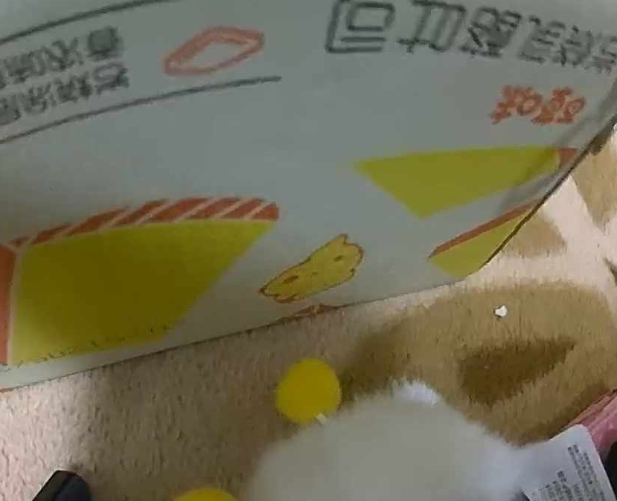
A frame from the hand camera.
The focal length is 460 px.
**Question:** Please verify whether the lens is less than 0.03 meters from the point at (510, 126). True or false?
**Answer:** false

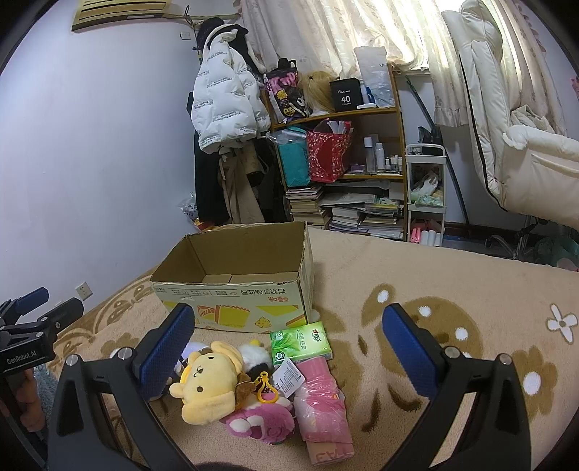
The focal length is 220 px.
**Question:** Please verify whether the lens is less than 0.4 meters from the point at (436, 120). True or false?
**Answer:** false

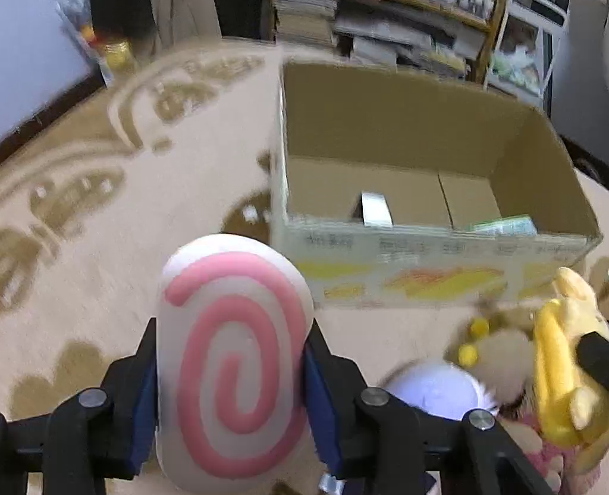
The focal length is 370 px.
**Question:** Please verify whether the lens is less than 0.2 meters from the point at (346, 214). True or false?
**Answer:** false

